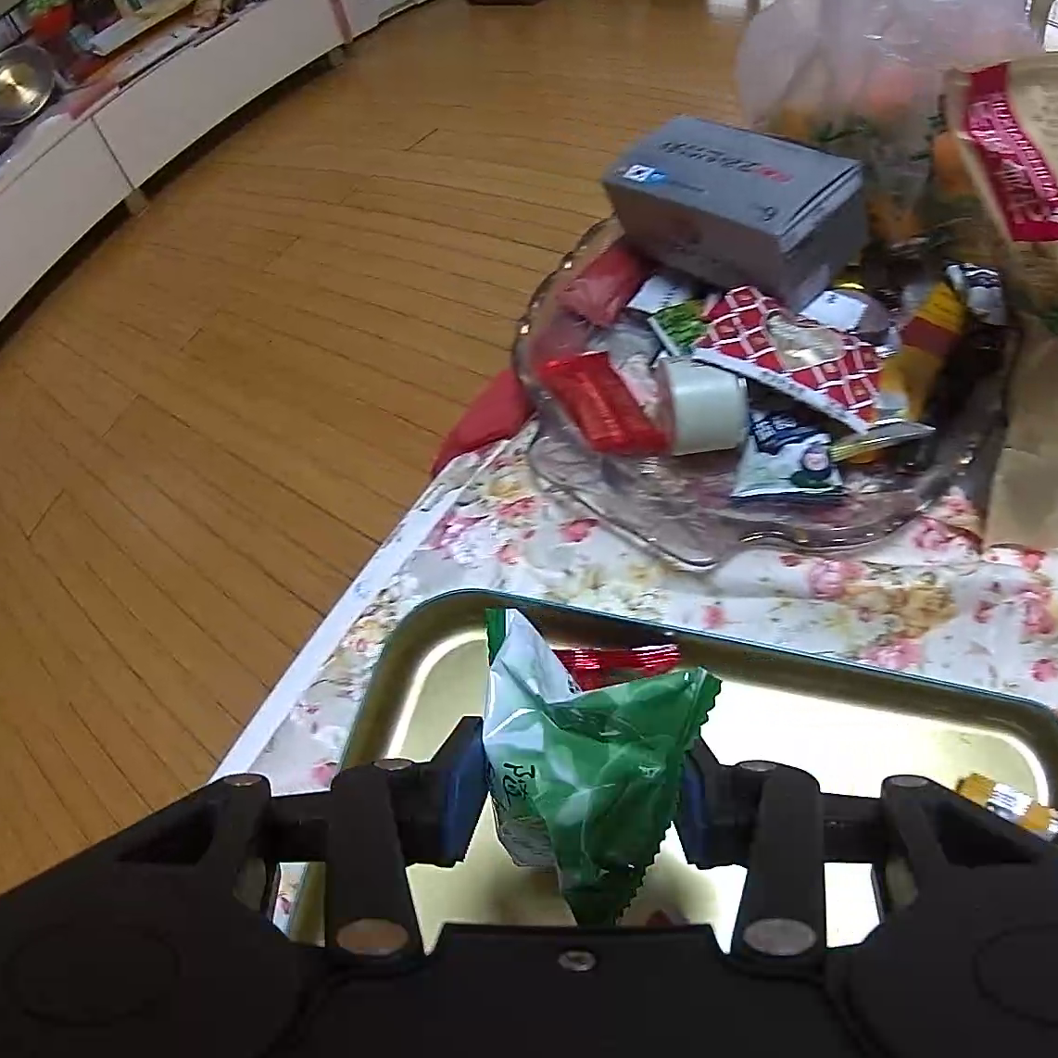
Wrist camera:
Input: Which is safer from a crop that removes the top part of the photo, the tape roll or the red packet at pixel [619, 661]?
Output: the red packet
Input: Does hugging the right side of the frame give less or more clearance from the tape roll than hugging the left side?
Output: less
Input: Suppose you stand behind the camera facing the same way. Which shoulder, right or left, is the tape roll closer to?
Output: right
